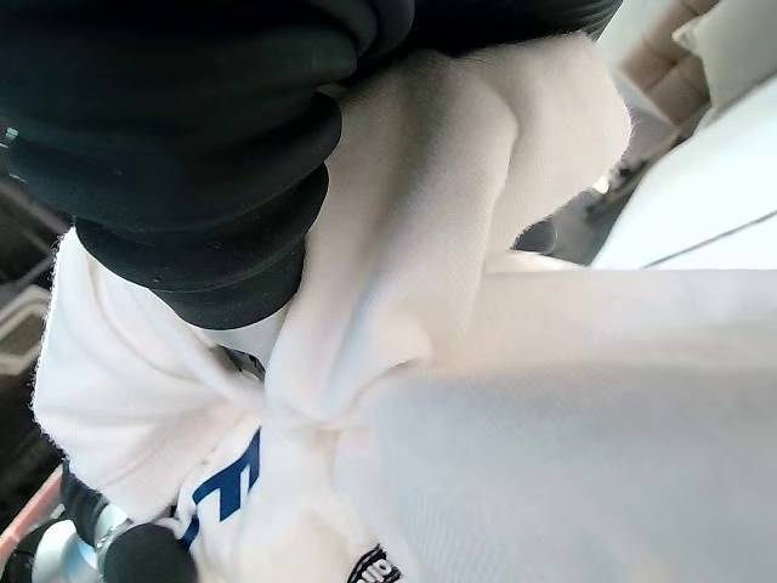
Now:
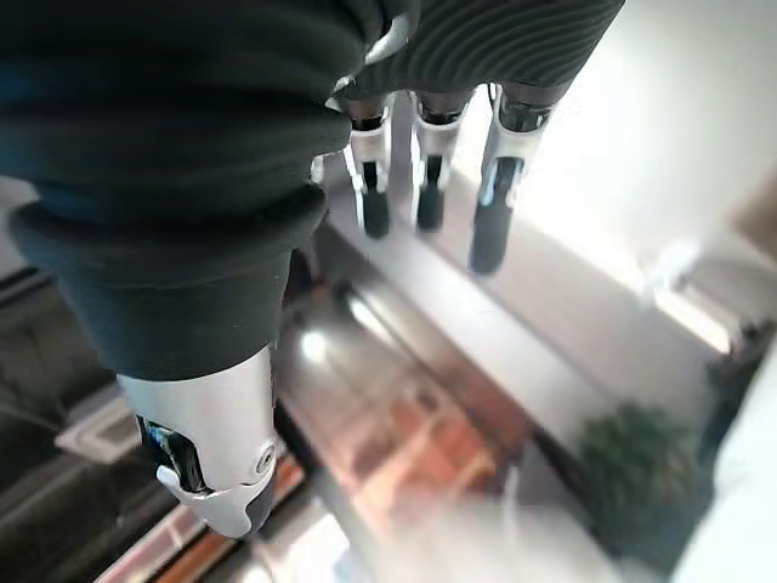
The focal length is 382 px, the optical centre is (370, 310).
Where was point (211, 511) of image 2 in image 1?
moved
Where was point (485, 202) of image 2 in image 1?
moved
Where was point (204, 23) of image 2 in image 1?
on the gripper
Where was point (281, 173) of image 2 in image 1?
on the gripper
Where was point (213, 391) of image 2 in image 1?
on the gripper
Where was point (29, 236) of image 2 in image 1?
on the gripper
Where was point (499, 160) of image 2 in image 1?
moved
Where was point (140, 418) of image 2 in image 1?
on the gripper
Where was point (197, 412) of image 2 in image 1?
on the gripper
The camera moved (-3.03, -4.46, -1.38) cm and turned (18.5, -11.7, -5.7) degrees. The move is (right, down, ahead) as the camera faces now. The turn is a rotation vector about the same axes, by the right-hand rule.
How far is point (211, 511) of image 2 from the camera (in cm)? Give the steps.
Same point in image 1: it moved, so can't triangulate
Depth ≈ 8.2 cm
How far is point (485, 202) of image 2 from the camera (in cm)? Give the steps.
Same point in image 1: it moved, so can't triangulate
Depth ≈ 15.8 cm
